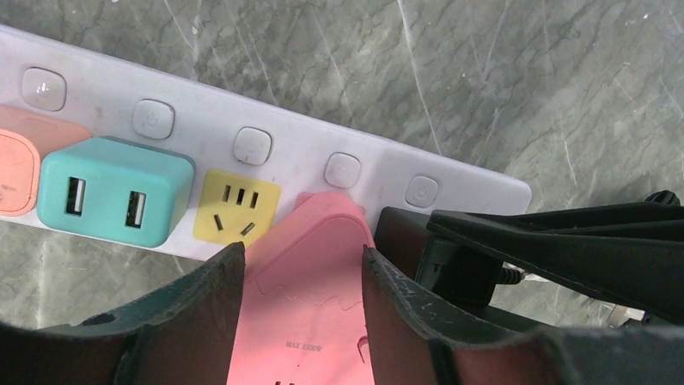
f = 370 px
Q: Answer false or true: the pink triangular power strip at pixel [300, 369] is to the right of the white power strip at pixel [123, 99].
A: true
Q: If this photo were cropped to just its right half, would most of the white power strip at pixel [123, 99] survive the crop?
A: no
